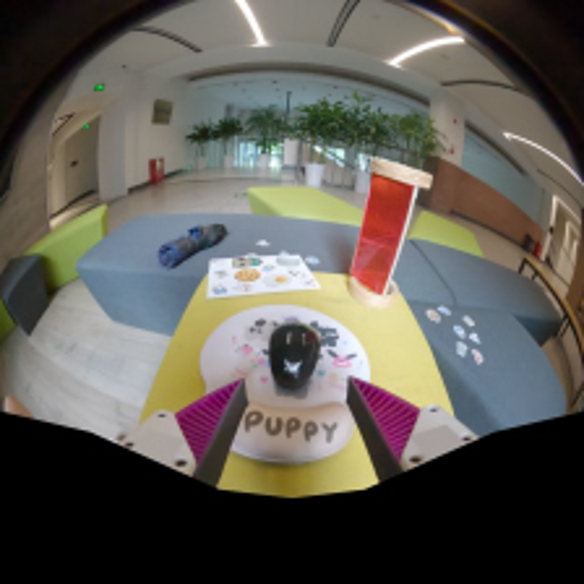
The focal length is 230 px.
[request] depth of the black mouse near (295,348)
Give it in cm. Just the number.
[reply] 25
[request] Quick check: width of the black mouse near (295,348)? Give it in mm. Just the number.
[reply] 54
